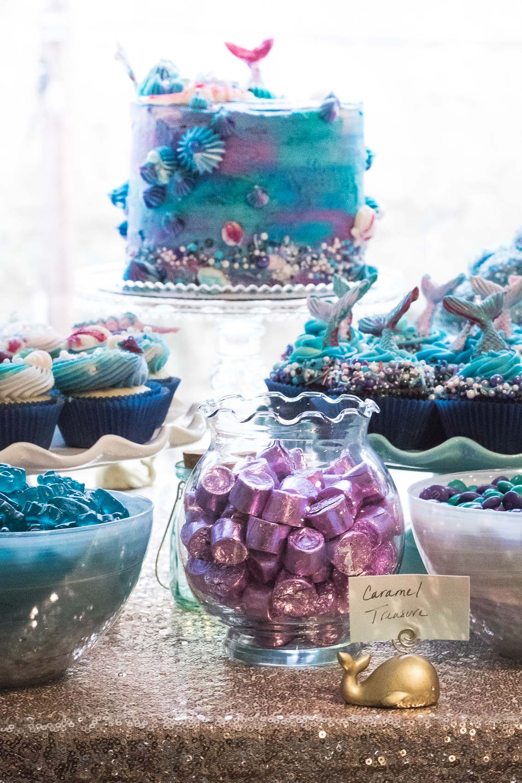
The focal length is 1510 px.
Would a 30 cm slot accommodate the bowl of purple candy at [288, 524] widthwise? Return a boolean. true
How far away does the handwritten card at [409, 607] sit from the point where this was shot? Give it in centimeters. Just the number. 88.3
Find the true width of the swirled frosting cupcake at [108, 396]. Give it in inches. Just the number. 2.9
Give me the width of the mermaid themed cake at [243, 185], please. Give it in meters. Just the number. 0.210
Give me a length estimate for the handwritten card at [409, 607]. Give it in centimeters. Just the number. 7.0
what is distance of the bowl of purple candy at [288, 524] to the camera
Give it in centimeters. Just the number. 87.1
